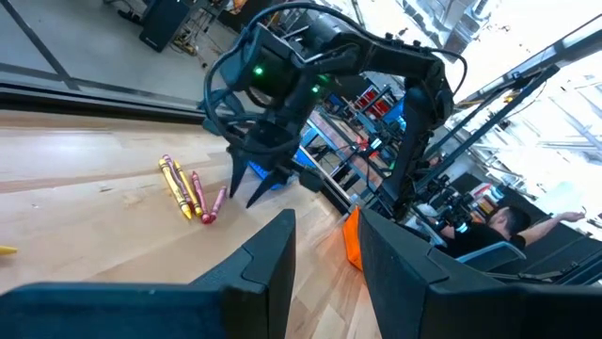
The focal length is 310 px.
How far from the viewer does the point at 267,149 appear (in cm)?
35.7

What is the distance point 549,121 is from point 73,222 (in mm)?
5024

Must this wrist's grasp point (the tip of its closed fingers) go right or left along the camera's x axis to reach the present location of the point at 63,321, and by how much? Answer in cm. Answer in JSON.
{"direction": "left", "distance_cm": 3.7}

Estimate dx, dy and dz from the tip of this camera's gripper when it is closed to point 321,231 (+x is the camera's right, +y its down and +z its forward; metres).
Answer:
(0.026, 0.096, 0.488)

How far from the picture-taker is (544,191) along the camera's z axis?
411.9 cm

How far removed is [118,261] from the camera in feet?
0.822

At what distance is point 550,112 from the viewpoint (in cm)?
382.7

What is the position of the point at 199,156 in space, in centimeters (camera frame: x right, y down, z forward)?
(-15.9, -2.4, 47.0)

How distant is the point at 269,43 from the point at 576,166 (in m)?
5.094

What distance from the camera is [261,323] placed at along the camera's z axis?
50mm

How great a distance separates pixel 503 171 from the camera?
171.04 inches

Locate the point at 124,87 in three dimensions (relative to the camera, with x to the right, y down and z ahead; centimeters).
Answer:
(-130.8, -62.3, 221.5)

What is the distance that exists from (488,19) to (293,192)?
13.800 feet

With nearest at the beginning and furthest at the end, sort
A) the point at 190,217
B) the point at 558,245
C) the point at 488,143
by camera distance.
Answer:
1. the point at 190,217
2. the point at 558,245
3. the point at 488,143

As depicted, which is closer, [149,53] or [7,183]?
[7,183]

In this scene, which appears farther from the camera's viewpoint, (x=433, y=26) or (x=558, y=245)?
(x=433, y=26)

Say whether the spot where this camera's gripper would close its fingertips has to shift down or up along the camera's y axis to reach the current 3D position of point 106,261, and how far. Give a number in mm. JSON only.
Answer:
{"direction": "down", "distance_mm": 53}

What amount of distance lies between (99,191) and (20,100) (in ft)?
0.380

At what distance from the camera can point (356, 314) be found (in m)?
0.460

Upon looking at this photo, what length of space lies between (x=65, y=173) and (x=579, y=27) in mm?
4188

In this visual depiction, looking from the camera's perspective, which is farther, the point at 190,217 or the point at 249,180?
the point at 249,180

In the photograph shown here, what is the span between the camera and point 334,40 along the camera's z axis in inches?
13.95

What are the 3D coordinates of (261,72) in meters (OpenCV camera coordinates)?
(-0.048, -0.114, 0.349)

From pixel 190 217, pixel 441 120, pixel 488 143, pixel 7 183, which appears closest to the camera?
pixel 7 183

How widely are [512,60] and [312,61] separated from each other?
436.4 centimetres

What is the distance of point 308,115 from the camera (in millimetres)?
410

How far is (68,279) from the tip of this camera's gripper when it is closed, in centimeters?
21.2
